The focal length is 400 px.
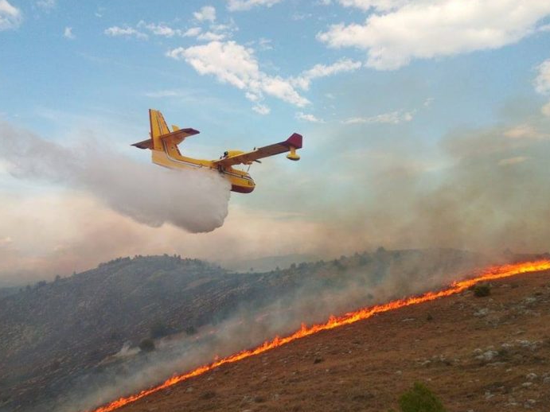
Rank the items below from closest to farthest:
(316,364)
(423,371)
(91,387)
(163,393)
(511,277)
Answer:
(423,371) → (316,364) → (163,393) → (511,277) → (91,387)

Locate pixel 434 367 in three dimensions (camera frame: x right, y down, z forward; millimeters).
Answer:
(9132, 9255, 22883)

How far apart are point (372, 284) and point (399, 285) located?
307 inches

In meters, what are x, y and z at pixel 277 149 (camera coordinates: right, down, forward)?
(0.18, -4.44, 31.52)

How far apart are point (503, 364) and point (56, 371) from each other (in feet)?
249

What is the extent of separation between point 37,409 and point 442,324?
180ft

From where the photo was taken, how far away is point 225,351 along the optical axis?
1993 inches

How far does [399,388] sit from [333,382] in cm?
425

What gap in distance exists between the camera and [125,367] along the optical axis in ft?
201

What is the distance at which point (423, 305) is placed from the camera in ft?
130

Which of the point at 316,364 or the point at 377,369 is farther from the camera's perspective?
the point at 316,364

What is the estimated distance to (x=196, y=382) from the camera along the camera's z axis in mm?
34913

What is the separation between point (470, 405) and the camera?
652 inches

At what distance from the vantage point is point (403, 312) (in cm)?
3885

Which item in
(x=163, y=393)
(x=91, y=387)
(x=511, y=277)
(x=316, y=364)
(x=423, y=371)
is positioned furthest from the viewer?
(x=91, y=387)

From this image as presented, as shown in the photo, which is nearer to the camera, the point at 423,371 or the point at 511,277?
the point at 423,371

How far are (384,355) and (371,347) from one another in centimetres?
350

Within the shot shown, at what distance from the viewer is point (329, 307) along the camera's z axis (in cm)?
5538

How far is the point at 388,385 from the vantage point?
21.0 meters

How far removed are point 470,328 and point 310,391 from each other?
1473 centimetres

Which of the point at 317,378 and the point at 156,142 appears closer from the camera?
the point at 317,378

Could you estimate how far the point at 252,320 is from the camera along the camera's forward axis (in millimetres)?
61483

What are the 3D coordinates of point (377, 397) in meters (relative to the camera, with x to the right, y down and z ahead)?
(5.03, 9.39, 19.63)
